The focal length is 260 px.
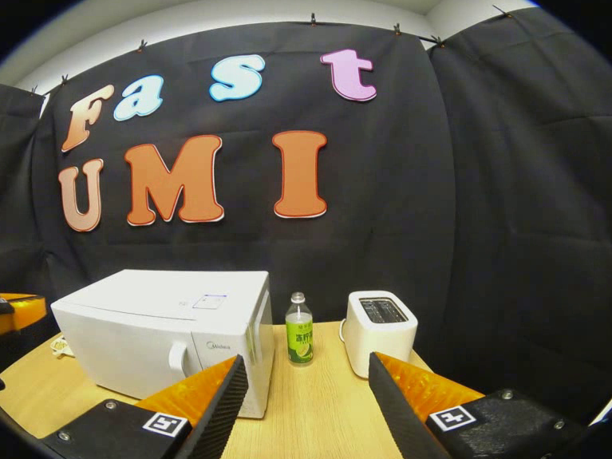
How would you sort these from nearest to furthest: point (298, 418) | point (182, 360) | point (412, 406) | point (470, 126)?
point (412, 406), point (182, 360), point (298, 418), point (470, 126)

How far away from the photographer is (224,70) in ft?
2.231

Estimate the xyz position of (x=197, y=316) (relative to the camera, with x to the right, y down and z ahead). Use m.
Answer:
(-0.157, 0.140, 0.323)

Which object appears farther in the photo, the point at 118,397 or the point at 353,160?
the point at 353,160

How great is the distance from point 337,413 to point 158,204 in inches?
31.39

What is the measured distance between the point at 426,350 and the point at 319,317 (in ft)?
1.612

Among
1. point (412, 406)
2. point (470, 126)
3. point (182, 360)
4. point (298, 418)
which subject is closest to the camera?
point (412, 406)

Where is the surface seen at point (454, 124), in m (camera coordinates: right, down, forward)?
(0.528, -0.433, 0.725)

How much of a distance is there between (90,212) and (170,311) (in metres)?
0.701

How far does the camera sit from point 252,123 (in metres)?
0.710

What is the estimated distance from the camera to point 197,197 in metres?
0.720

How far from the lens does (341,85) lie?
71.6cm

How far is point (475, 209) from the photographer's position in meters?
0.682

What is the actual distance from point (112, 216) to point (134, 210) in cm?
10.7

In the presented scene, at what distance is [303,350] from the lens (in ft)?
1.654

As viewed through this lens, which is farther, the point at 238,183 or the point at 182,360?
the point at 238,183

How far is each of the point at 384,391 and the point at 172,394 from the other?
10.6 centimetres

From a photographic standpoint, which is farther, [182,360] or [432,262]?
[432,262]

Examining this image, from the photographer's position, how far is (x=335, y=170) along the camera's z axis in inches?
29.27

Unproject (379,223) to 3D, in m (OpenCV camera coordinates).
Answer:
(0.228, -0.021, 0.768)

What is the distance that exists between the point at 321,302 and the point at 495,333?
585 millimetres

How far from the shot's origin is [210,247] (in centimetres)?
74.0

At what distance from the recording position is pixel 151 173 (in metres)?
0.697
